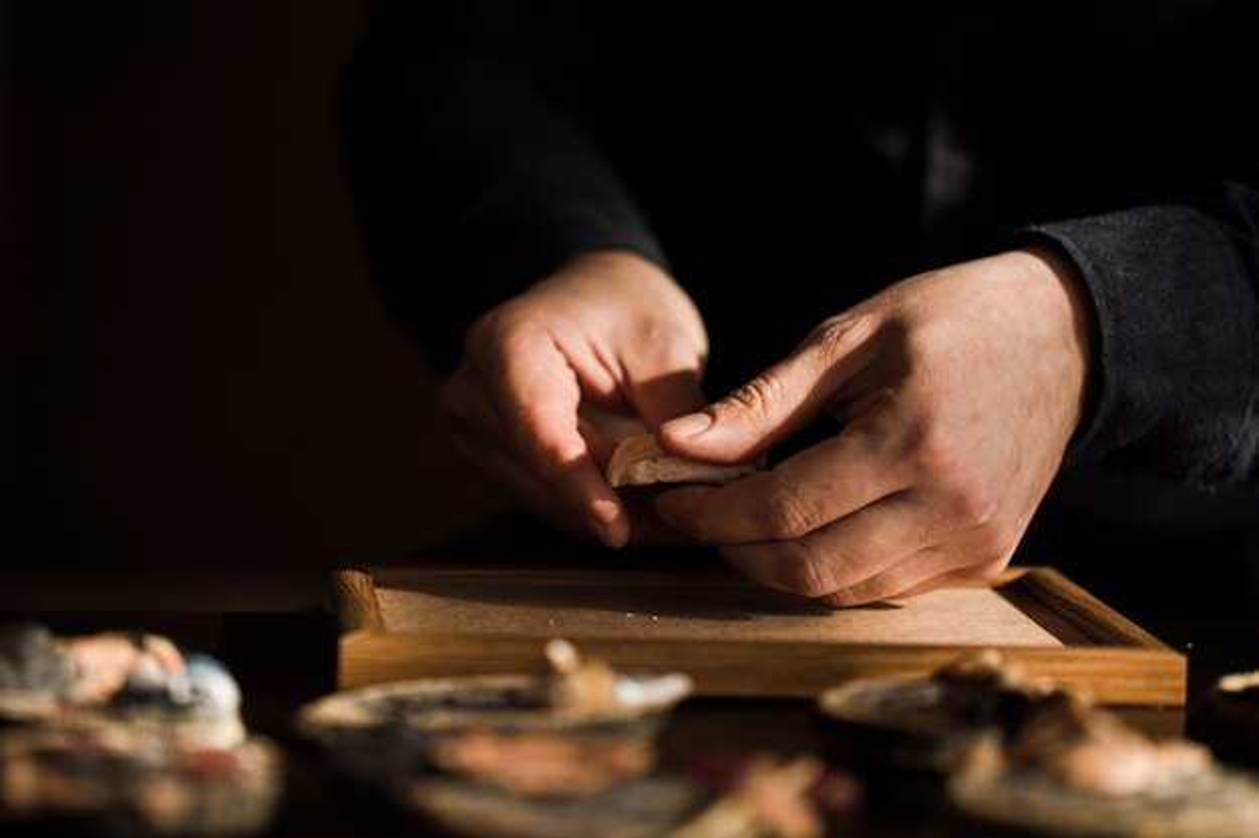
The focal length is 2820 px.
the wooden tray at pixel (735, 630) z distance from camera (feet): 3.2
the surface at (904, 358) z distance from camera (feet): 3.2
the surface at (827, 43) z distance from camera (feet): 4.4
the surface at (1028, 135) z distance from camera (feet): 4.3
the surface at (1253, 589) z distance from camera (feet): 4.3
